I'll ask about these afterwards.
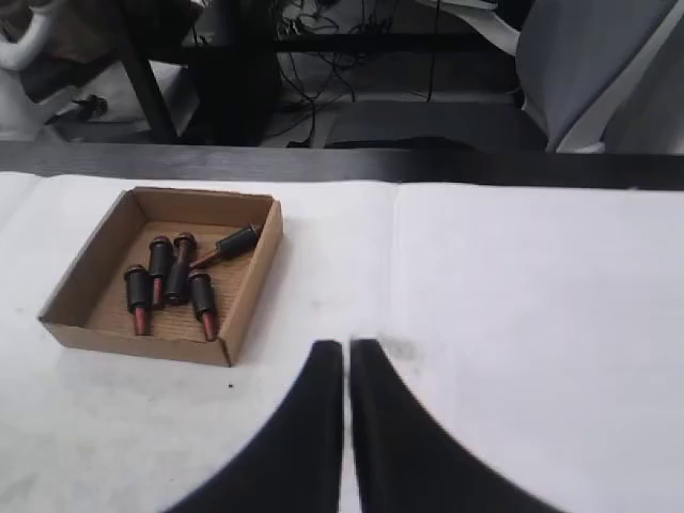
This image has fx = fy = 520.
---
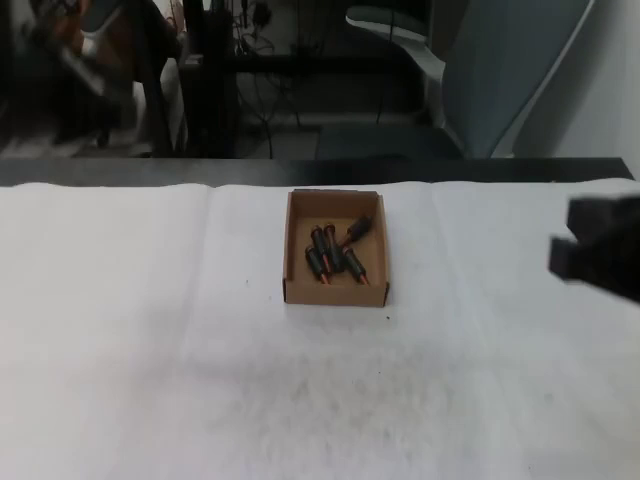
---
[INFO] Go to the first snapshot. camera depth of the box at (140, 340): 397 mm
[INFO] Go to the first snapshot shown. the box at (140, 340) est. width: 161 mm
